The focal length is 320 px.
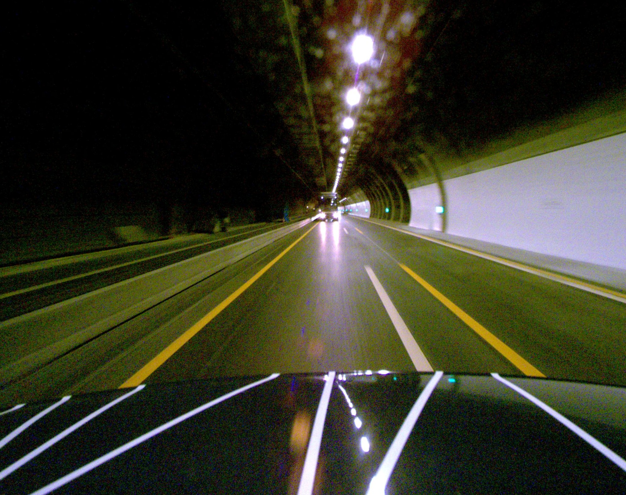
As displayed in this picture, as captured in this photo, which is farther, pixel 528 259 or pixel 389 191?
pixel 389 191

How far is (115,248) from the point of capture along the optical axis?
14.8 meters

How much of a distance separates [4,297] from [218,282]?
13.8ft

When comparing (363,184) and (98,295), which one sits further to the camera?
(363,184)

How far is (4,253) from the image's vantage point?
1061 cm

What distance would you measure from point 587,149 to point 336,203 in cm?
3896

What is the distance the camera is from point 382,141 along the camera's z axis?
2145cm

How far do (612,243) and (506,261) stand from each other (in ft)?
7.85

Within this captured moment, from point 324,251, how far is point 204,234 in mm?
12992

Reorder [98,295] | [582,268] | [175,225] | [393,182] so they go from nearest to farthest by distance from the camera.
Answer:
1. [98,295]
2. [582,268]
3. [175,225]
4. [393,182]

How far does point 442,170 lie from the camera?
1639 centimetres

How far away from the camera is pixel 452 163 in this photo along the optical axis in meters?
14.7

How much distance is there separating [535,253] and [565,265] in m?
1.44

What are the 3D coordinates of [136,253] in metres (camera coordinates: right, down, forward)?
(-7.33, 0.18, 13.92)

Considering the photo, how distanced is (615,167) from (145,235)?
63.6 feet

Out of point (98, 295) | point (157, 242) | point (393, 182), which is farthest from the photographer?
point (393, 182)

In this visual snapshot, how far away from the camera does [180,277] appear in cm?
649

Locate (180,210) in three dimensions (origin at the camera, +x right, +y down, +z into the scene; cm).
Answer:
(-891, -260, 2207)

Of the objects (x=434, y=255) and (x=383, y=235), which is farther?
(x=383, y=235)

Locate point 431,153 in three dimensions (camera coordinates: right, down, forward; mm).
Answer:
(6402, -5032, 16195)

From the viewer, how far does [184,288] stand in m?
6.60

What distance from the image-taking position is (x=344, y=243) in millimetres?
15481

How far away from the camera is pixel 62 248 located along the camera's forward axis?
12682mm
